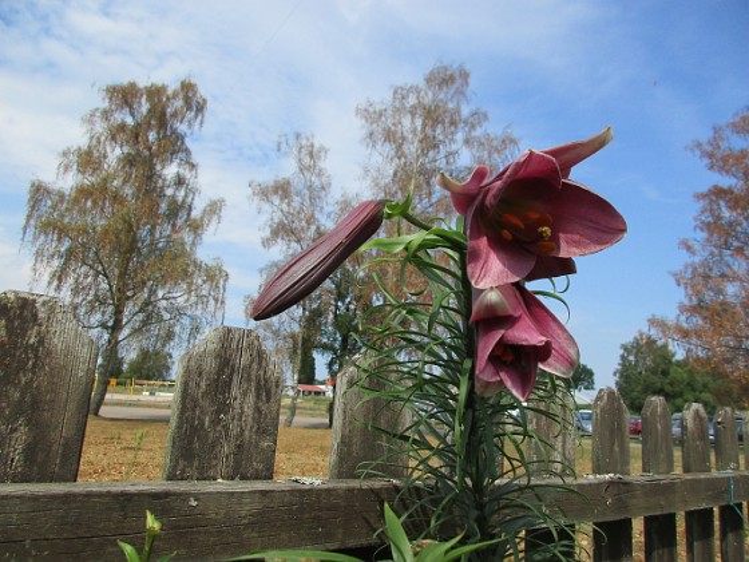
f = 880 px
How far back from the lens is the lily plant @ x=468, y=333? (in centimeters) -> 102.2 centimeters from the camera.
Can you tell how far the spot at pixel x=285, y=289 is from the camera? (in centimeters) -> About 91.5 centimeters.
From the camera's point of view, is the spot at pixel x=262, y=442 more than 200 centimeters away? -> No.
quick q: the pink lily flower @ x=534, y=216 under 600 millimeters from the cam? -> No.
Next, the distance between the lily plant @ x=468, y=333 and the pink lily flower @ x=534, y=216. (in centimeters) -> My estimate is 17.1 centimeters.
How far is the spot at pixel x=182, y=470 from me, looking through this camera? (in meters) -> That's 1.186 meters.
